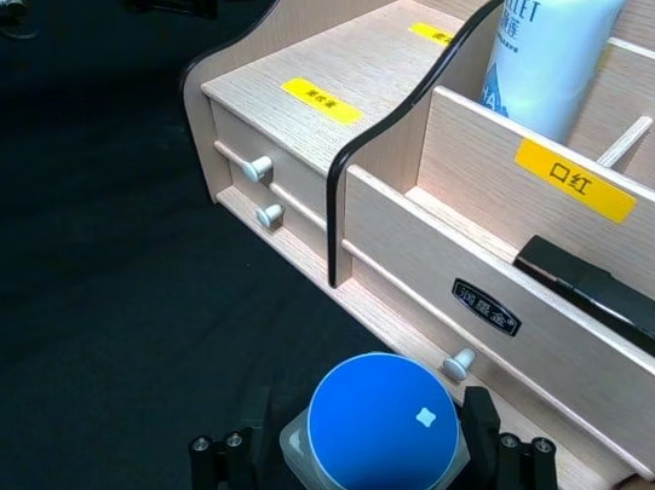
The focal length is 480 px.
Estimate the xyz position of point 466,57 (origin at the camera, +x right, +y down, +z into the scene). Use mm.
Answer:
(66, -89, 223)

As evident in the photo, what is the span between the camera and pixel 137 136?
0.370 meters

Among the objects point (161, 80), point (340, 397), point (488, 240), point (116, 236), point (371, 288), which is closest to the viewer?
point (340, 397)

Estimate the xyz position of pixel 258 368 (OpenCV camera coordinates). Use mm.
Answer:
(-35, 63, 243)

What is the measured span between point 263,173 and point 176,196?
0.100 meters

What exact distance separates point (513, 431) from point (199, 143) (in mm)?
227

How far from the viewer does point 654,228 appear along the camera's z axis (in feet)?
0.567

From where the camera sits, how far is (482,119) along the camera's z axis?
206 millimetres

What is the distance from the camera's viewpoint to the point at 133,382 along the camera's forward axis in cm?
24.0

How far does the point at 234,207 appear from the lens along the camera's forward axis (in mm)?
310

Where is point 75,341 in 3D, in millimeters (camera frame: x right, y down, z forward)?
(-133, 51, 255)

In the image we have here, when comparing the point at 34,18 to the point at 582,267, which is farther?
the point at 34,18

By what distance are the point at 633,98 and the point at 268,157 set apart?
0.176m

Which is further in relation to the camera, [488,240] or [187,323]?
[187,323]

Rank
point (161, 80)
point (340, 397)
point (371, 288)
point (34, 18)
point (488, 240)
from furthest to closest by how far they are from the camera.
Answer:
point (34, 18)
point (161, 80)
point (371, 288)
point (488, 240)
point (340, 397)

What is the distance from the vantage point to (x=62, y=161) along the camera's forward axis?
351mm

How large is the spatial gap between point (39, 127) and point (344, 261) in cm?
28.3

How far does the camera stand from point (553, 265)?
0.199 metres

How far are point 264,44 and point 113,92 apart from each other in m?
0.198

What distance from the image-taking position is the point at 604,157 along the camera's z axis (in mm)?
192

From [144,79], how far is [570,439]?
0.416m

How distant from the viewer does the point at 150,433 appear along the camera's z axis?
0.223m

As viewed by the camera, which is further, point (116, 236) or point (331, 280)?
point (116, 236)
